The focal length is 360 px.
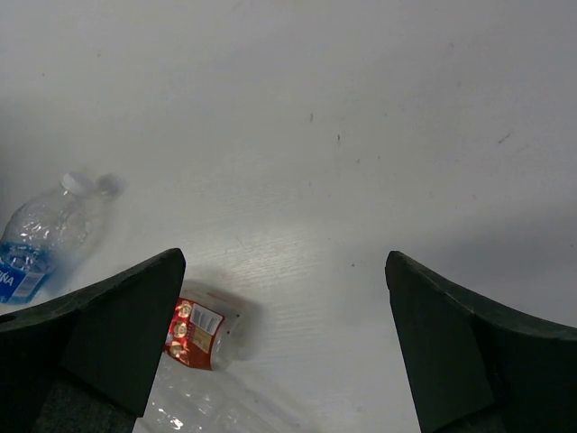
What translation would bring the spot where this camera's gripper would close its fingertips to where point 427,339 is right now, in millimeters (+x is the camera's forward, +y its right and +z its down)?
(-48, 43, 17)

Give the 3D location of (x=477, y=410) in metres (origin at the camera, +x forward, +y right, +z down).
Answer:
(0.074, 0.038, 0.041)

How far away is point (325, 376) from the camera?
0.325 metres

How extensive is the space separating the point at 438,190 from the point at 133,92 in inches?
13.47

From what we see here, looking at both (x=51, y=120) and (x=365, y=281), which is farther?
(x=51, y=120)

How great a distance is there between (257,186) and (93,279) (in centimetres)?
21.4

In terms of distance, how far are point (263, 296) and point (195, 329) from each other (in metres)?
0.071

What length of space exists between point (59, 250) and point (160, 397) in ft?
0.660

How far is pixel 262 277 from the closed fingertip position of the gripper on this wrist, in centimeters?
20.3

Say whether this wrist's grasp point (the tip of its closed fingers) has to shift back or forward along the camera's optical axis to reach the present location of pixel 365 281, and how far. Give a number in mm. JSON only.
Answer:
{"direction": "forward", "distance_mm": 175}

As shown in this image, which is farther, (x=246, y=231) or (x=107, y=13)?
(x=107, y=13)

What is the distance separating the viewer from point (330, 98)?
0.346 meters

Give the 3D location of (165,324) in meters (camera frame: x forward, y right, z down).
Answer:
(0.132, -0.049, 0.041)

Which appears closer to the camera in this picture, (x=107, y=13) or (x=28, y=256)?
(x=28, y=256)

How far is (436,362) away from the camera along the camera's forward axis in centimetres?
9.4

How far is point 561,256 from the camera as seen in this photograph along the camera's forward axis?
29.1 centimetres

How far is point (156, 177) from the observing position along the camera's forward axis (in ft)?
1.251

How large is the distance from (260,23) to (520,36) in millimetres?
249

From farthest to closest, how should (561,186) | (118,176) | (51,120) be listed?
(51,120) → (118,176) → (561,186)

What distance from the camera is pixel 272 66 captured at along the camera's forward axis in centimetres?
36.2

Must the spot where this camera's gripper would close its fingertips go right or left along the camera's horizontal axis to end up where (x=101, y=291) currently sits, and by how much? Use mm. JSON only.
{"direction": "left", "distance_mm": 48}

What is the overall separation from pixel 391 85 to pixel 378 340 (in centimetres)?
23.7

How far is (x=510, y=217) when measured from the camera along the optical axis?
302 millimetres

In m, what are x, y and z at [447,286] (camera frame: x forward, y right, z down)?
(0.102, 0.044, 0.021)

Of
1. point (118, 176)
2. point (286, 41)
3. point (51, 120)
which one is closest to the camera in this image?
point (286, 41)

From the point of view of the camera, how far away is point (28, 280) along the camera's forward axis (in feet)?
1.186

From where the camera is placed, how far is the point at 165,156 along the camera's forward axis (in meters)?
0.381
